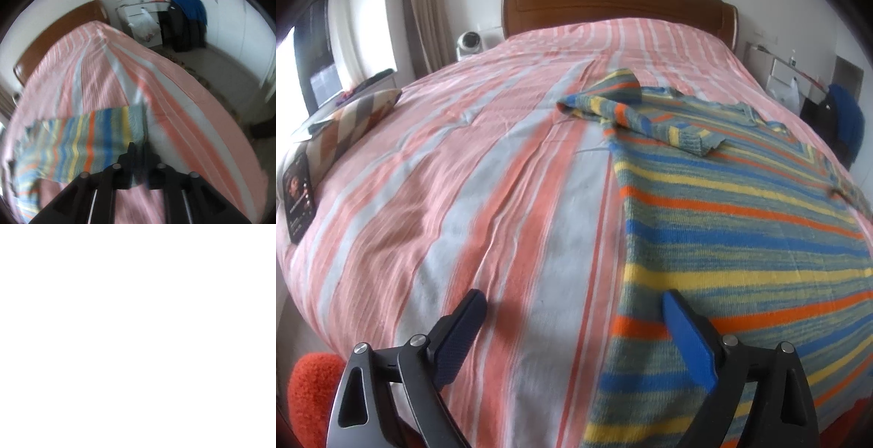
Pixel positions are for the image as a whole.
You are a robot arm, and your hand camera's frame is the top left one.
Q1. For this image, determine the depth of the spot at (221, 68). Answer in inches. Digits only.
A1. 33.8

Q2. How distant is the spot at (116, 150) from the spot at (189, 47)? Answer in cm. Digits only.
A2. 165.4

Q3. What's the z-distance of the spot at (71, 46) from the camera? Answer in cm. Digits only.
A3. 74.6

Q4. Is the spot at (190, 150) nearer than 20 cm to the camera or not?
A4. Yes.

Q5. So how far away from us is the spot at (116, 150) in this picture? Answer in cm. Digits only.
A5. 11.8

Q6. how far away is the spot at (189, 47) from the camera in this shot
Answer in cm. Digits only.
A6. 115.9

